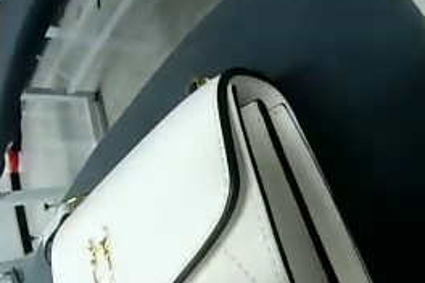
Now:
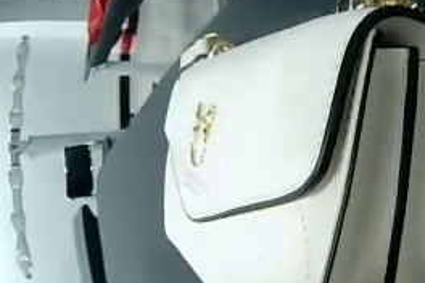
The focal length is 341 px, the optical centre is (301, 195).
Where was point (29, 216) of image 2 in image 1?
out of view
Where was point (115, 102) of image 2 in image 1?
[14, 229]
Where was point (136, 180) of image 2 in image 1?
out of view
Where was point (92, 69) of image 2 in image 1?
out of view
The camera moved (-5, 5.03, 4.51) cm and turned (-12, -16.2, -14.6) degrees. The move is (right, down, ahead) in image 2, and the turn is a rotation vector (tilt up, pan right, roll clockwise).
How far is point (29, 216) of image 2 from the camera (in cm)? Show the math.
In image 1: out of view, so can't triangulate
Depth ≈ 233.2 cm
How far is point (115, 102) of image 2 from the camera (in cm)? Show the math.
In image 1: (14, 229)
Lens distortion: too large to triangulate
Depth ≈ 313.1 cm
